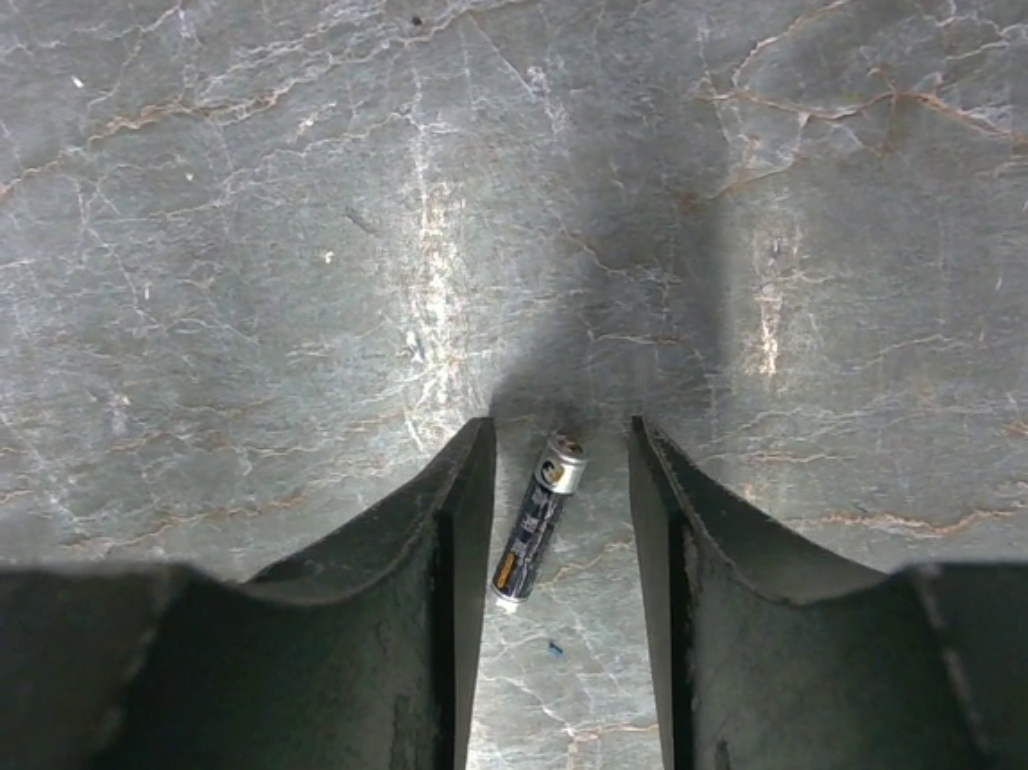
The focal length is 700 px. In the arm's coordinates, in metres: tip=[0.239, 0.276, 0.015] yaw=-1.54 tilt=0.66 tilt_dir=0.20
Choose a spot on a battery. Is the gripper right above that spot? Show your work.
Battery: pixel (556, 477)
Where the gripper would land: (561, 432)
Offset right in the image ≈ -0.001 m
Offset up in the image ≈ -0.009 m
Image right, in the arm's axes = (cos(yaw), sin(yaw)) = (cos(-1.54), sin(-1.54)) = (0.031, -1.000)
Image up, in the arm's axes = (-sin(yaw), cos(yaw)) = (1.000, 0.031)
Move = offset right × image right + offset up × image up = -0.001 × (0.031, -1.000) + (-0.009) × (1.000, 0.031) = (-0.009, 0.001) m
New position = tip + move = (0.239, 0.276) + (-0.009, 0.001) = (0.230, 0.277) m
Distance to move = √((-0.009)² + 0.001²) = 0.009 m
Lined up (within 0.02 m)? 0.009 < 0.02, so yes
